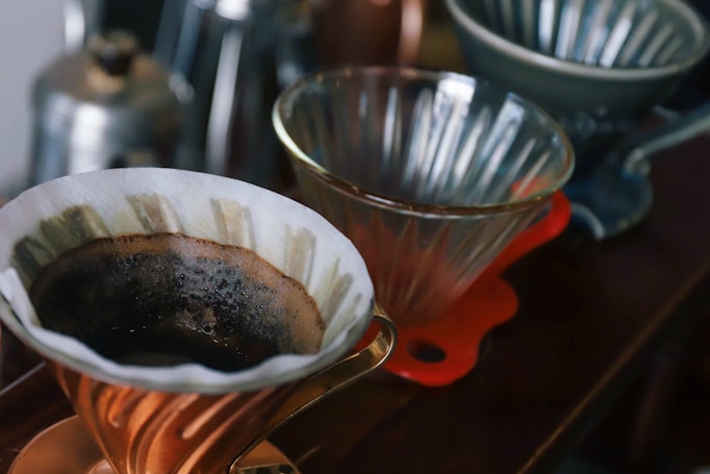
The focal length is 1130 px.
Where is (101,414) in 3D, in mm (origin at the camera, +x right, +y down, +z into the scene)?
(-76, 53, 339)

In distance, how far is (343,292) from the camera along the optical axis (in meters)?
0.36

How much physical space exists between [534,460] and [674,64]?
23 cm

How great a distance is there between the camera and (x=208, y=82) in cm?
105

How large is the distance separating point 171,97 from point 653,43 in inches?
13.8

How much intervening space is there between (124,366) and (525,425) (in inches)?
9.1

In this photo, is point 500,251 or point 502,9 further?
point 502,9

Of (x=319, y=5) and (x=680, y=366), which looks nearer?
(x=680, y=366)

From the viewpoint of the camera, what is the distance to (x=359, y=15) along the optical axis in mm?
1385

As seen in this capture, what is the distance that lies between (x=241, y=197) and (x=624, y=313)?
273 mm

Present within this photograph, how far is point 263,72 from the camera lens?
1013 millimetres

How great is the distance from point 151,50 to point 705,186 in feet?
2.96

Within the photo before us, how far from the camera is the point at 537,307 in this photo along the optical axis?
1.87 ft

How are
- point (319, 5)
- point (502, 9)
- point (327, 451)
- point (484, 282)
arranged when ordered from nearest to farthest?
point (327, 451), point (484, 282), point (502, 9), point (319, 5)

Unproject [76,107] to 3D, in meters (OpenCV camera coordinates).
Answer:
(-0.19, -0.09, 0.78)

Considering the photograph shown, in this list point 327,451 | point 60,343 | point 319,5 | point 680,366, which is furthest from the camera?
point 319,5

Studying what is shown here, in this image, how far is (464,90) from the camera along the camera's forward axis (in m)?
0.53

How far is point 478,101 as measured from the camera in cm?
53

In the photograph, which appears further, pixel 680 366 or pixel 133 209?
pixel 680 366

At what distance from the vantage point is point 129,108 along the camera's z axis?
79cm

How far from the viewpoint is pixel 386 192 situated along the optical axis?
1.75ft

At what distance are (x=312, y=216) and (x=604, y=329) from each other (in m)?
0.24

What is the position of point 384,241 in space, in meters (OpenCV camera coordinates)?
(0.01, 0.00, 0.46)
